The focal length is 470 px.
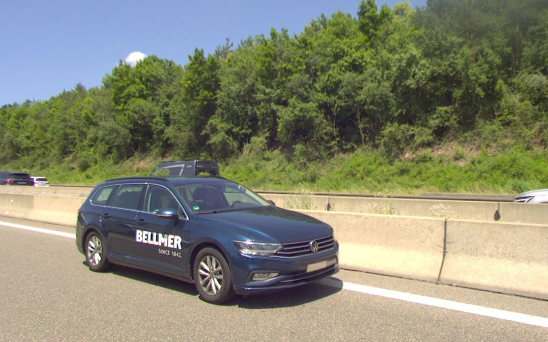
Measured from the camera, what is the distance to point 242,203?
732cm

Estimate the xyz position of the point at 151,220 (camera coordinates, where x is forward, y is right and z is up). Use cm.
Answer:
(636, -163, -65)

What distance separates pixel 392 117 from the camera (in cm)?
4078

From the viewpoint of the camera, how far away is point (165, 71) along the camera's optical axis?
218 ft

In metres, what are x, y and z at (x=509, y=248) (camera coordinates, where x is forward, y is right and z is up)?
(5.71, 2.87, -0.91)

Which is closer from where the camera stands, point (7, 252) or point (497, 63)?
point (7, 252)

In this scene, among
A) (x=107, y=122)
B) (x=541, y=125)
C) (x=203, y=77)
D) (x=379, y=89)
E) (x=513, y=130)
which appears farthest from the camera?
(x=107, y=122)

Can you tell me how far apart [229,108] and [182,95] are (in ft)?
22.5

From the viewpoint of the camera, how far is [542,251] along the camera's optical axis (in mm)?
5474

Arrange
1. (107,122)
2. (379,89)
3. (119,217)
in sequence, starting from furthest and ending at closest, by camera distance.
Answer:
(107,122) > (379,89) > (119,217)

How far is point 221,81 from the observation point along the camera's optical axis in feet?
182

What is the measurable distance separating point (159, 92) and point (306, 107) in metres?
28.4

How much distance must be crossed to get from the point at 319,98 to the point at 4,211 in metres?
31.3

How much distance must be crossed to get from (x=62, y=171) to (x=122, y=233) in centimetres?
7693

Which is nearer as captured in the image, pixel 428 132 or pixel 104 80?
pixel 428 132

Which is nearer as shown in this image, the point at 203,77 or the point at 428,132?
the point at 428,132

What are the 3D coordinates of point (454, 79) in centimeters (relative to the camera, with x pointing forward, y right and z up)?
(3818, 1471, 727)

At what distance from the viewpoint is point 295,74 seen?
53.5 metres

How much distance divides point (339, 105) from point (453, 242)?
1476 inches

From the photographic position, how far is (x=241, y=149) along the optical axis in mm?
55599

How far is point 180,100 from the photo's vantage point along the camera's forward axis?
6160cm

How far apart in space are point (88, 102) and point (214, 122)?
35.3 meters

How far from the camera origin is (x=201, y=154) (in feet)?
189
